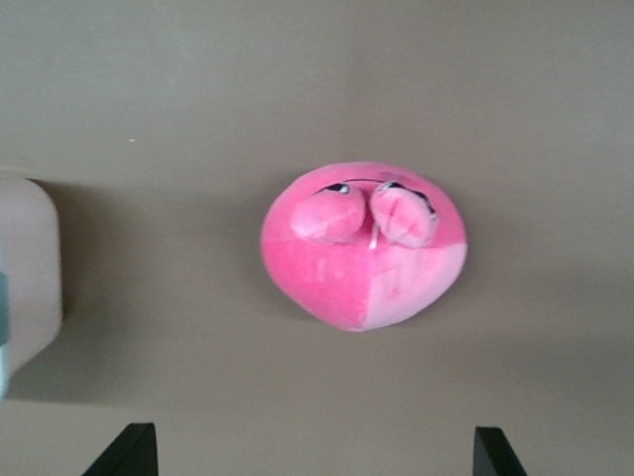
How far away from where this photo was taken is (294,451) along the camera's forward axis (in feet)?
2.030

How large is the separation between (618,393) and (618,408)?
0.060 feet

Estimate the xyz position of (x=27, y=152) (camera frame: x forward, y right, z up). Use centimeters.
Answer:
(59.2, -30.6, 9.1)

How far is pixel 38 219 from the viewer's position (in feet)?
1.796

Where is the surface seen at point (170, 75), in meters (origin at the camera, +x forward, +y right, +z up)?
(0.559, -0.148, 0.164)

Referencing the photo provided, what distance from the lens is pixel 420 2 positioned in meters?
0.516

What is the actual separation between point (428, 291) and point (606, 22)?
0.312 m

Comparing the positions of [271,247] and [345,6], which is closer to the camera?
[271,247]

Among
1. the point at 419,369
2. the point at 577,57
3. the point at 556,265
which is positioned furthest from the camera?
the point at 419,369

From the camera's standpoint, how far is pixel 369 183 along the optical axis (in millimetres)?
426

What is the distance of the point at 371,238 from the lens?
1.405 feet

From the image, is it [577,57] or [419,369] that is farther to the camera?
[419,369]

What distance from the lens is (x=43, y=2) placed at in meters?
0.561

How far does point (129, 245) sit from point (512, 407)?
454mm

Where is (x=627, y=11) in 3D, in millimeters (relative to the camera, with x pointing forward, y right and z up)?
(493, 297, 217)

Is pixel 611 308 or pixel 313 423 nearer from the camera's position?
pixel 611 308

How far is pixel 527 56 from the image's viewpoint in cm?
51.2

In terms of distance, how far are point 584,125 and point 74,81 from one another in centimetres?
52.0

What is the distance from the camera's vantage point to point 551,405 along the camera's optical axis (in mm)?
571

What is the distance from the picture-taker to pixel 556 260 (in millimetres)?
543

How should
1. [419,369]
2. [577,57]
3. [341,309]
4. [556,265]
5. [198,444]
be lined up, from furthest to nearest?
1. [198,444]
2. [419,369]
3. [556,265]
4. [577,57]
5. [341,309]

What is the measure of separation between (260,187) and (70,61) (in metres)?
0.232

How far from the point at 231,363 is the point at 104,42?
36.2 cm
